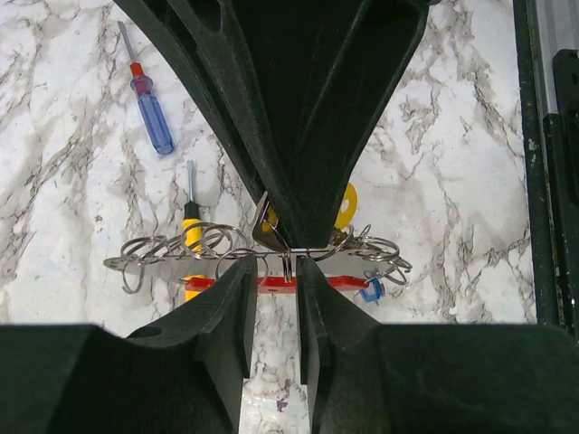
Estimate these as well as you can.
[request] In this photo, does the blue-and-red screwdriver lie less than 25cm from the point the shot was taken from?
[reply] no
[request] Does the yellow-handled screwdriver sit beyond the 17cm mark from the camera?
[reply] yes
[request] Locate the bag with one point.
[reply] not in the image
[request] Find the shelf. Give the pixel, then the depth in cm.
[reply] not found
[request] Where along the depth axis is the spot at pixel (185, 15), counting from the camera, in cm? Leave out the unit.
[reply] 7.5
